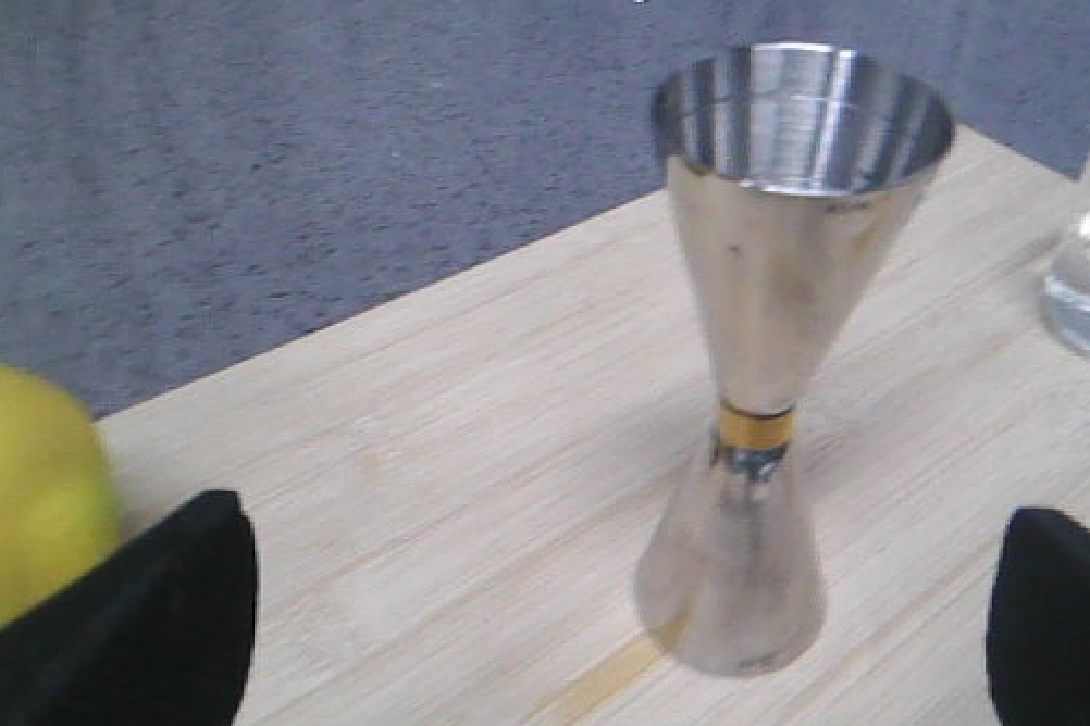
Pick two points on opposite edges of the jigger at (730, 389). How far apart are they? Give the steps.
Real size: about 12.4 cm
Edge pixels: (662, 644), (823, 45)
Apparent size = sqrt((823 - 662)^2 + (644 - 45)^2) = 620 px
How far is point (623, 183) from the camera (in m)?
0.393
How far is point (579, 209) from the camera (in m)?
0.378
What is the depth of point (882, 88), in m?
0.179
